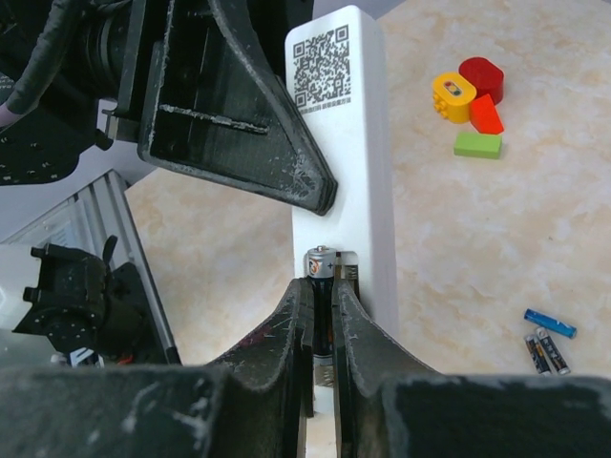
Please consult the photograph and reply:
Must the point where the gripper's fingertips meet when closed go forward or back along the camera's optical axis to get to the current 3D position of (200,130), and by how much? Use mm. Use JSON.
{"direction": "forward", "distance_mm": 28}

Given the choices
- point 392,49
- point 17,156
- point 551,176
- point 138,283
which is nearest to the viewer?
point 17,156

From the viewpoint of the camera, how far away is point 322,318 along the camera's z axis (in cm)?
14.0

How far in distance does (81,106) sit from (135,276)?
34.2 centimetres

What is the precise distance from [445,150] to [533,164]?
10.0 centimetres

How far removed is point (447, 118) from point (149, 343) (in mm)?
456

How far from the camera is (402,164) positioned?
0.504 m

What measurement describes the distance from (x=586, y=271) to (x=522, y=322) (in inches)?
3.08

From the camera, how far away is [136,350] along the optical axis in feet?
1.627

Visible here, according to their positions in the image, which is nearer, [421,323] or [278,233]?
[421,323]

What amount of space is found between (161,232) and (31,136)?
1.176 ft

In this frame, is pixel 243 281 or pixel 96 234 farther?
pixel 96 234

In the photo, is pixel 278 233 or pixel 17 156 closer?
pixel 17 156

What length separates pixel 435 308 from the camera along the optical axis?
402 mm

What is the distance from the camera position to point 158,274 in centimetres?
55.7

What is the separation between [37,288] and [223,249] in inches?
8.10

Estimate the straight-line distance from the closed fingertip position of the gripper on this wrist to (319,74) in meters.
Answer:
0.078

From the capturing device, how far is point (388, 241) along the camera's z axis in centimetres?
14.8

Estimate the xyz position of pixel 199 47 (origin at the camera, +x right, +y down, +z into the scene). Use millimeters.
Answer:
(-43, -75, 173)

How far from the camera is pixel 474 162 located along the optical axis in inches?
18.48

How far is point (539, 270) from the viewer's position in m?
0.383

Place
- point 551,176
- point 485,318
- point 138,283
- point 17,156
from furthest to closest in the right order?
point 138,283
point 551,176
point 485,318
point 17,156

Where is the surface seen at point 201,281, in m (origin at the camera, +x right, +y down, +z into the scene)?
(-0.128, 0.065, 0.526)

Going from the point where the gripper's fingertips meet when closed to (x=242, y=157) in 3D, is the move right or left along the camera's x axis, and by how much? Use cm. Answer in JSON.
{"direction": "left", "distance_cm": 3.1}

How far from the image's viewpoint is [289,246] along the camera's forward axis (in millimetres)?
504

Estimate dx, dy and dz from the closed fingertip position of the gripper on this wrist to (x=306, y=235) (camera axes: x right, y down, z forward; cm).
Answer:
(-0.6, -1.9, 0.7)

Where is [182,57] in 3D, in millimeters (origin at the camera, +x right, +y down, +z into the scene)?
(-49, -69, 171)
